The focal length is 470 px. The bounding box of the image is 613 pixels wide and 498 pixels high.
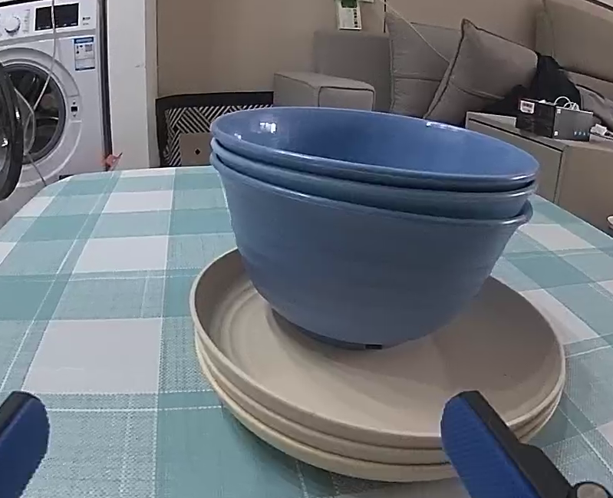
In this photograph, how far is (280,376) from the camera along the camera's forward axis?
0.208 m

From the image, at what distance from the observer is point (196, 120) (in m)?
1.993

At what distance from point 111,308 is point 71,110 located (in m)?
1.334

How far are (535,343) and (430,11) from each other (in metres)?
2.224

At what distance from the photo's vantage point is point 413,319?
201 millimetres

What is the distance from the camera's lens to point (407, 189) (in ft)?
0.527

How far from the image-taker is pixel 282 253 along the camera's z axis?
19.3 cm

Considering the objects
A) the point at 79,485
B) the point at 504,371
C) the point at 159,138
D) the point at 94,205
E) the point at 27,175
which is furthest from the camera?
the point at 159,138

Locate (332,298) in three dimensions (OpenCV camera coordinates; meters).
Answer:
(0.011, 0.021, 0.197)

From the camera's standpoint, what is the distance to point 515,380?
217 millimetres

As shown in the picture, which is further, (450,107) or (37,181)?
(450,107)

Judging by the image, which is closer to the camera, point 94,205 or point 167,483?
point 167,483

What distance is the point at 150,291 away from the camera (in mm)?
321

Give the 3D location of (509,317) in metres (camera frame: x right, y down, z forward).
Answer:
(0.122, 0.040, 0.261)

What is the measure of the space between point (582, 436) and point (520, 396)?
0.166 feet

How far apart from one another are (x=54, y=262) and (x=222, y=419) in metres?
0.233

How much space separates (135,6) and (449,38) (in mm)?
1282

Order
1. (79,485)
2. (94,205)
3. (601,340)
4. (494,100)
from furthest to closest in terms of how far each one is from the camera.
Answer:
(494,100) → (94,205) → (601,340) → (79,485)

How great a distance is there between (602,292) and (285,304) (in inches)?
12.17

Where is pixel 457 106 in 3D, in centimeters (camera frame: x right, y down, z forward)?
(59.8, -54.9, 171.3)

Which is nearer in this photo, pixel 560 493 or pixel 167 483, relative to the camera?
pixel 560 493

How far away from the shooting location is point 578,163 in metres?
0.908

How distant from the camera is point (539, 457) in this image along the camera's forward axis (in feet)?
0.265
